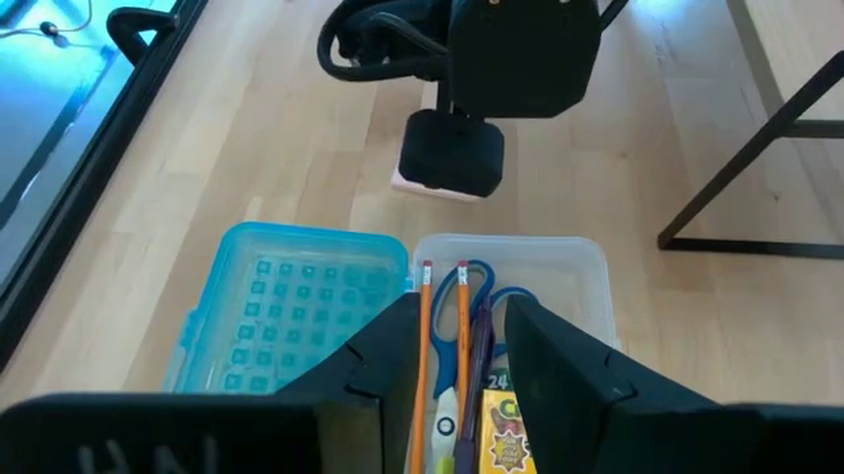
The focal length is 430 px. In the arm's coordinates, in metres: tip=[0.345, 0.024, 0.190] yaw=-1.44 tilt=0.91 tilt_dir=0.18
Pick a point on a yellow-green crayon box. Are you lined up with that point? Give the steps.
Yellow-green crayon box: pixel (503, 428)
Where the gripper would land if it went straight down: (462, 427)
Gap right in the image ≈ 0.023 m
Gap up in the image ≈ -0.003 m
Image right, in the arm's axes = (cos(yaw), sin(yaw)) = (cos(-1.44), sin(-1.44)) = (0.130, -0.991)
Image up, in the arm's axes = (-sin(yaw), cos(yaw)) = (0.991, 0.130)
Move = gap right × image right + gap up × image up = 0.023 × (0.130, -0.991) + (-0.003) × (0.991, 0.130) = (0.000, -0.023) m
Goal = tip + move = (0.345, 0.024) + (0.000, -0.023) = (0.345, 0.001) m
Distance to move = √(0.000² + (-0.023)²) = 0.023 m
Lined up (within 0.02 m)? 0.023 ≥ 0.02, so no
